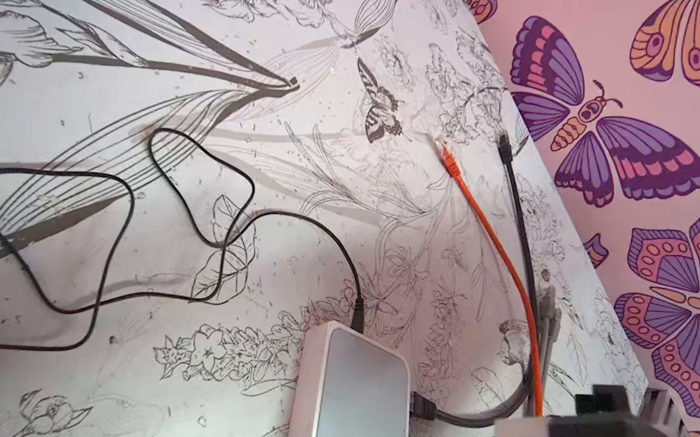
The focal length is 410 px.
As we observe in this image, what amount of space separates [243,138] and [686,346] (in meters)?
0.683

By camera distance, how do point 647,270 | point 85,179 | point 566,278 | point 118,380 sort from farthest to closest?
point 647,270, point 566,278, point 85,179, point 118,380

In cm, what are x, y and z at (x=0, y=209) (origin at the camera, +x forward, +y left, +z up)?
(16.4, 14.9, 0.3)

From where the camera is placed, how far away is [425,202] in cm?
39.7

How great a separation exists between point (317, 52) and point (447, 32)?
0.300 meters

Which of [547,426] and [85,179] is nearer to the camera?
[547,426]

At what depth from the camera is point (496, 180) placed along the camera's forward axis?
52.4 centimetres

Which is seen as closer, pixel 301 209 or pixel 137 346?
pixel 137 346

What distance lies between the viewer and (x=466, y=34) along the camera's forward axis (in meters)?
0.647

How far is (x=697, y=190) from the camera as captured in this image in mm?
599

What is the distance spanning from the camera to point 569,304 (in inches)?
21.07

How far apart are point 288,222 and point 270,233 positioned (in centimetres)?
1.8

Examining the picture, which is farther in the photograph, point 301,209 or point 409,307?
point 409,307

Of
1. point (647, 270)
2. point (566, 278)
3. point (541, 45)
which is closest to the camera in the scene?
point (566, 278)

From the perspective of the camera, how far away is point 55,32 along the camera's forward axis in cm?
21.0

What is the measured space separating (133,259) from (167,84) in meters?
0.108

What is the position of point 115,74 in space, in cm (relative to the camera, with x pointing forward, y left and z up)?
(22.5, 13.2, 7.4)

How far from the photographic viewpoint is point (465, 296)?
383 millimetres

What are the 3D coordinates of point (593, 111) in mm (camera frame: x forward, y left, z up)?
(663, -355, 145)

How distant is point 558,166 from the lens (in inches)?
27.64

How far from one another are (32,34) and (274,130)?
14.5 cm

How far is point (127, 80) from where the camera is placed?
229 mm

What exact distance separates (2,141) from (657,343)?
2.595 ft
